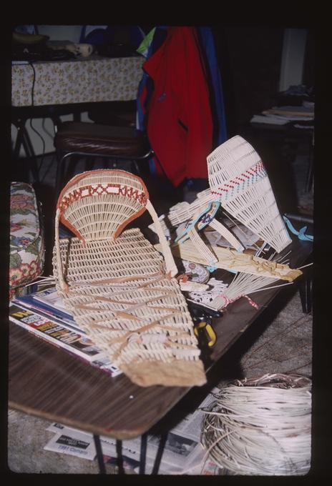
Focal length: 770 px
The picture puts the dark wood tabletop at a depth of 7.1ft.
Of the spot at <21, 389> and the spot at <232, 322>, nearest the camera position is the spot at <21, 389>.
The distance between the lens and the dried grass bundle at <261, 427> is 8.0ft.
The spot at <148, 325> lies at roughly 7.6ft from the camera.
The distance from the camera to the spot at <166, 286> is 8.4ft.
